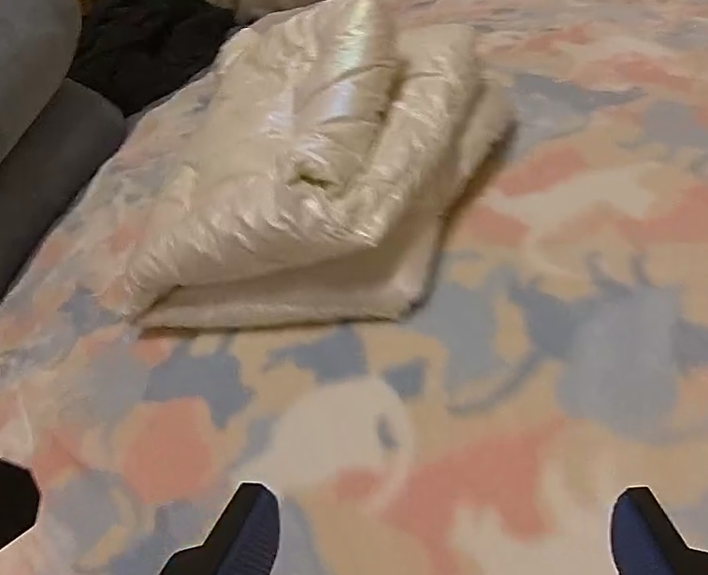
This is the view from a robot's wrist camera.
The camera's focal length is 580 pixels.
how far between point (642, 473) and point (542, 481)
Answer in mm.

89 millimetres

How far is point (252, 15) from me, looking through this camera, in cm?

206.3 centimetres

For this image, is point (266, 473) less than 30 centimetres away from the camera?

no

